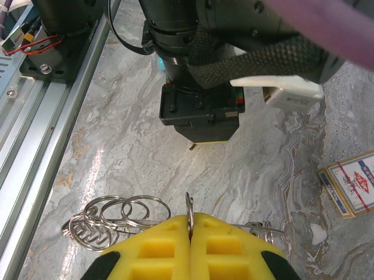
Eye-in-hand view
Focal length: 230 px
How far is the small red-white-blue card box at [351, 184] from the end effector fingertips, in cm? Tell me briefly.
The small red-white-blue card box at [351, 184] sits 24.2 centimetres from the gripper's fingertips.
